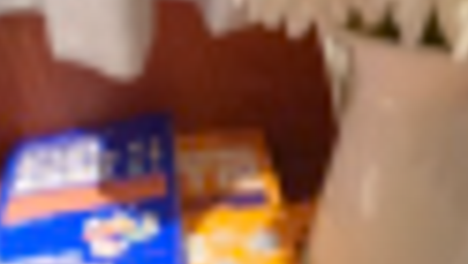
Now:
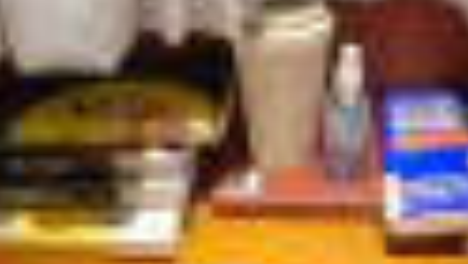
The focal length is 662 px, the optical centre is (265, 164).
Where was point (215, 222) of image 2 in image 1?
out of view
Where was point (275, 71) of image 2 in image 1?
out of view
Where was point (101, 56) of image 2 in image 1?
out of view
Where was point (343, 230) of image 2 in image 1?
out of view
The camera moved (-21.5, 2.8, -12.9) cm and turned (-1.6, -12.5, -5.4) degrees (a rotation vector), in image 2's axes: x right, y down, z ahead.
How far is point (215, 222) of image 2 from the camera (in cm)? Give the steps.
In image 1: out of view, so can't triangulate
Depth ≈ 62.6 cm
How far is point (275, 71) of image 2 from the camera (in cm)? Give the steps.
In image 1: out of view, so can't triangulate
Depth ≈ 57.4 cm
